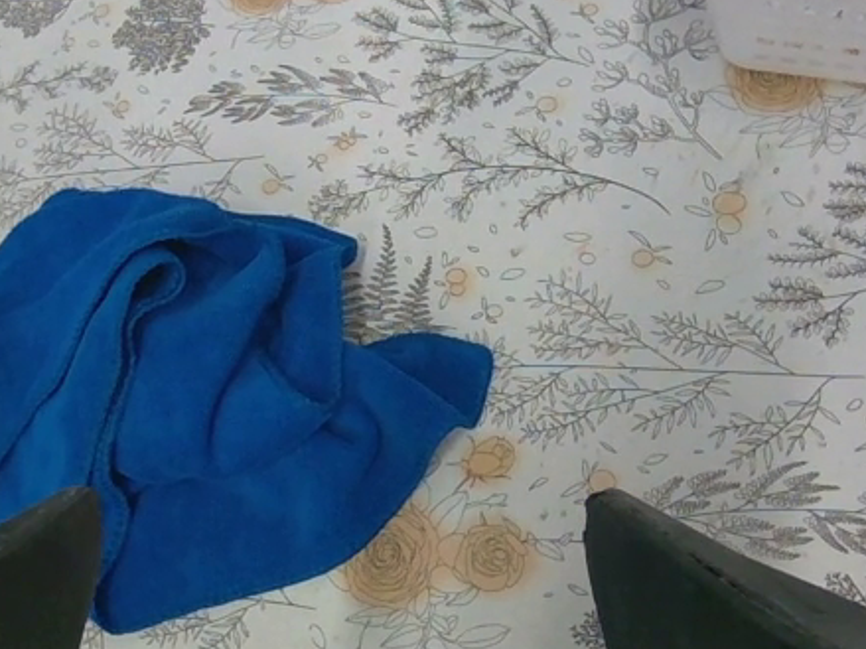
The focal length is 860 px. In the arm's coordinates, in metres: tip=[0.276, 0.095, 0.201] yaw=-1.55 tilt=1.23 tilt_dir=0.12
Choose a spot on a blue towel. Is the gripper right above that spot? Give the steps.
Blue towel: at (131, 363)
Where the gripper would land: (480, 609)
Error right in the image ≈ -0.129 m
Error up in the image ≈ 0.096 m
Image right, in the arm's axes = (cos(yaw), sin(yaw)) = (cos(-1.55), sin(-1.55)) = (0.021, -1.000)
Image up, in the arm's axes = (-sin(yaw), cos(yaw)) = (1.000, 0.021)
Move = error right × image right + error up × image up = -0.129 × (0.021, -1.000) + 0.096 × (1.000, 0.021) = (0.093, 0.131) m
Target = tip + move = (0.276, 0.095) + (0.093, 0.131) = (0.369, 0.226) m
Length of the move = √(0.093² + 0.131²) = 0.161 m
Lined up (within 0.02 m)? 0.161 ≥ 0.02, so no
